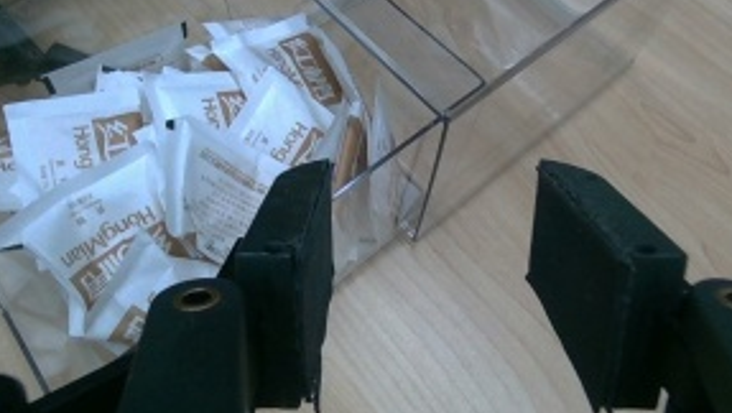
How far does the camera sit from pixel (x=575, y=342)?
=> About 8.8cm.
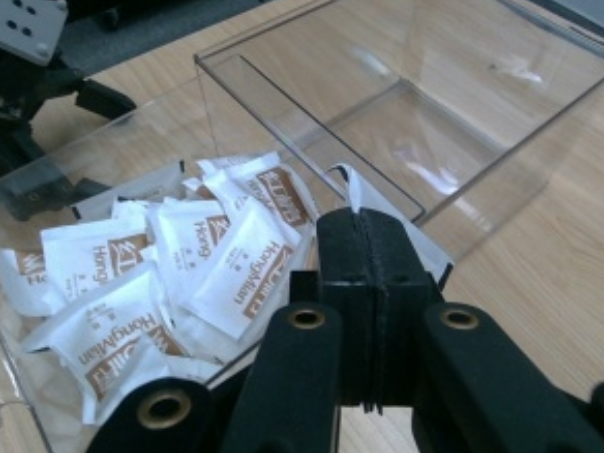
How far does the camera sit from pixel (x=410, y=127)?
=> About 36.5cm.
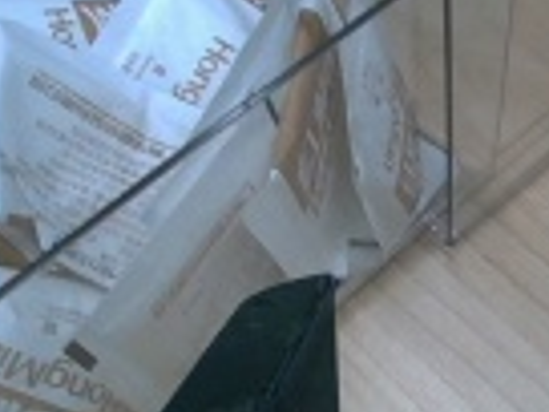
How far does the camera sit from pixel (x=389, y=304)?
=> About 24.6cm.
